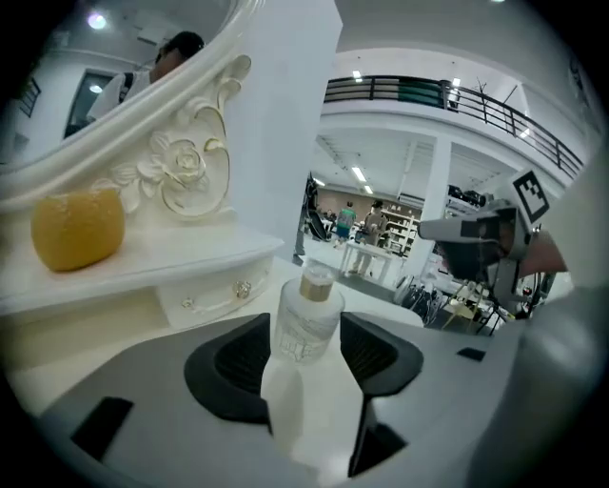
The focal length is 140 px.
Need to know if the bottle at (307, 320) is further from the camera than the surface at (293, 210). No
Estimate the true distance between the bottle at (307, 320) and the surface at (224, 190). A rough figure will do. 25 centimetres
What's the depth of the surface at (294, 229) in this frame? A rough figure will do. 56 centimetres
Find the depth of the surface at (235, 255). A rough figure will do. 15 centimetres
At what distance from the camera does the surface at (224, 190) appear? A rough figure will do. 23 centimetres
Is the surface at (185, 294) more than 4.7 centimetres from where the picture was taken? Yes
